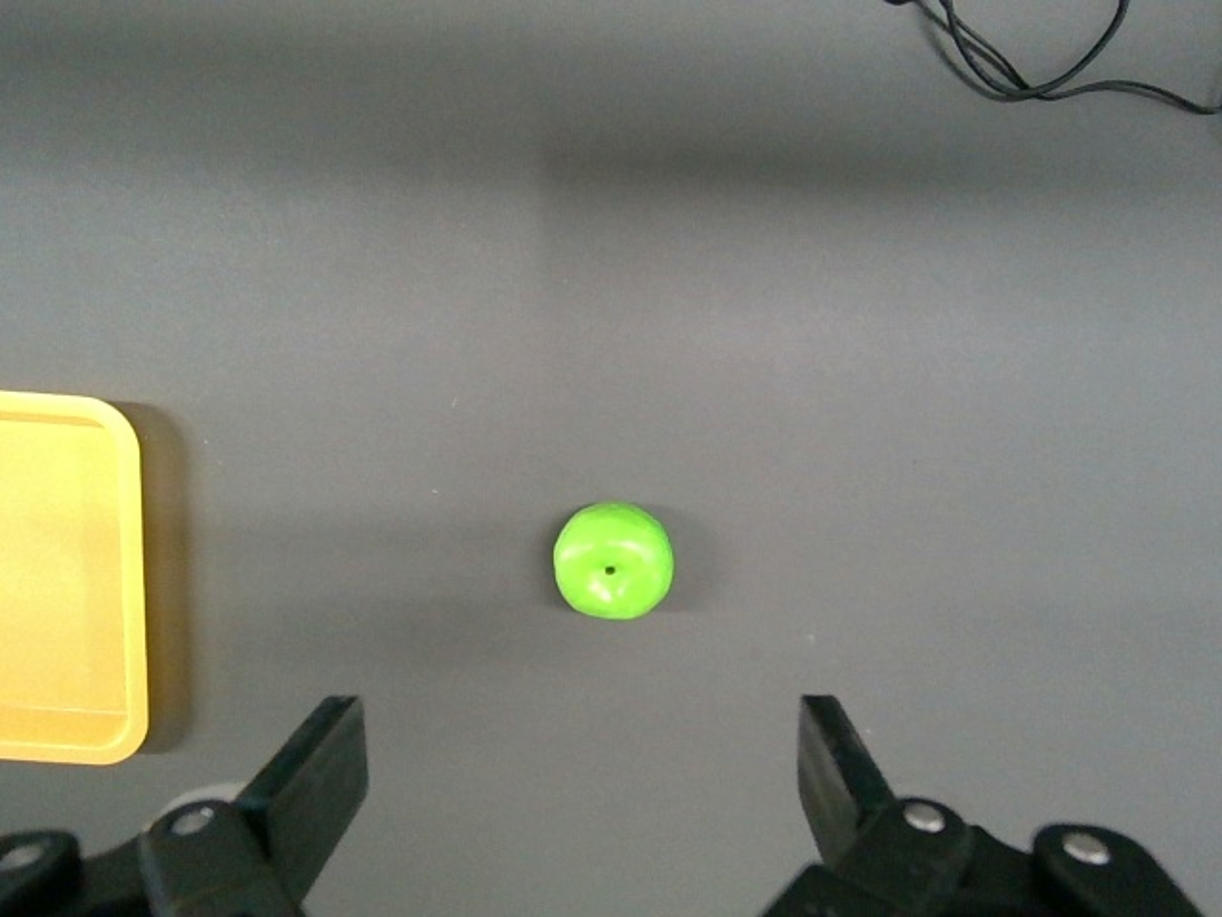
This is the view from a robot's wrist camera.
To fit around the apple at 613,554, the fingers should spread 0.076 m.
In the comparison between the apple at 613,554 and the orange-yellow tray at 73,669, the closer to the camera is the apple.
